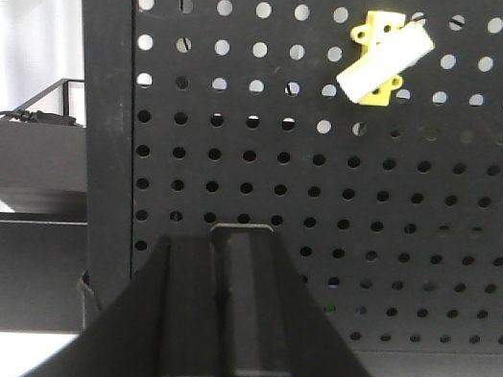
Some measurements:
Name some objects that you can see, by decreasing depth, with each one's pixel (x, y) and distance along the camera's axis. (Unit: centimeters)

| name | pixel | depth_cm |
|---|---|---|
| yellow plastic part | [378, 24] | 18.5 |
| white rectangular block | [404, 47] | 18.0 |

